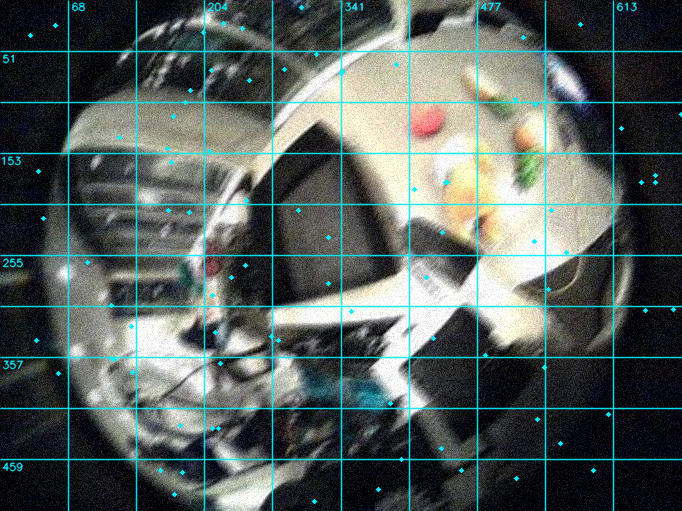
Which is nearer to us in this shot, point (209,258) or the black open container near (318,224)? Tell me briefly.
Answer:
Closer: the black open container near (318,224)
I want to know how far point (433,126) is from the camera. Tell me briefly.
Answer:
Depth: 10 in.
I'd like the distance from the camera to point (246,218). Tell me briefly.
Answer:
About 77 in.
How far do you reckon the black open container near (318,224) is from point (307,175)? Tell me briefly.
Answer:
Close to 7 in.
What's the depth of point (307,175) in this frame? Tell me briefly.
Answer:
I'd estimate 20 in.
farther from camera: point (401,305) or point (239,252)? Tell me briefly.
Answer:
Point (239,252) is further away.
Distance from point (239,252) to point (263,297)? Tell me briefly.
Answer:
Straight line: 97 in.
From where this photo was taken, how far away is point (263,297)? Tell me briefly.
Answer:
About 18 in.
